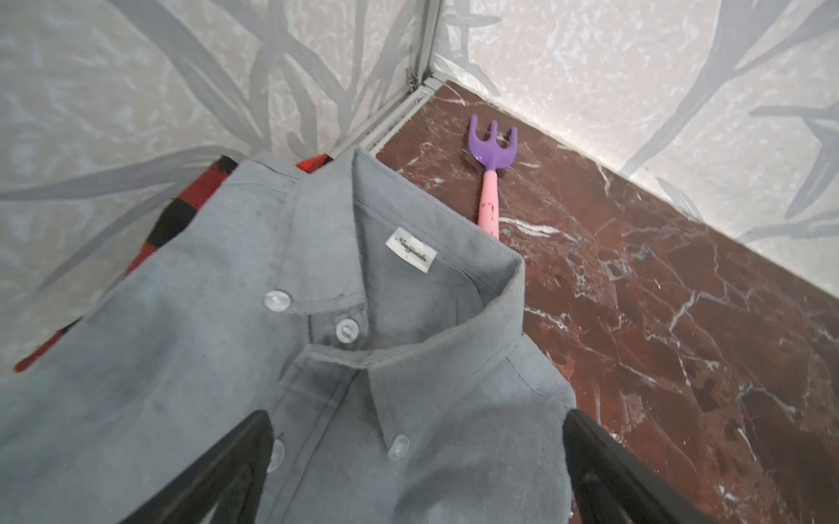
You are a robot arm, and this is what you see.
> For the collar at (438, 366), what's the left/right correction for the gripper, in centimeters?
1.2 cm right
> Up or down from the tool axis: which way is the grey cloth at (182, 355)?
Down
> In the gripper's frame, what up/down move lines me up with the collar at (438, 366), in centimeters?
2.3 cm down
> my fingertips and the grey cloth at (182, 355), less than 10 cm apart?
No
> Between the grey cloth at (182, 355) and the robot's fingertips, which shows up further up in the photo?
The grey cloth at (182, 355)
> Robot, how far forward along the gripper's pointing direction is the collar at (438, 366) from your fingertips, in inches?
Approximately 1.9 in
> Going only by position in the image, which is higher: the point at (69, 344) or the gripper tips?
The point at (69, 344)
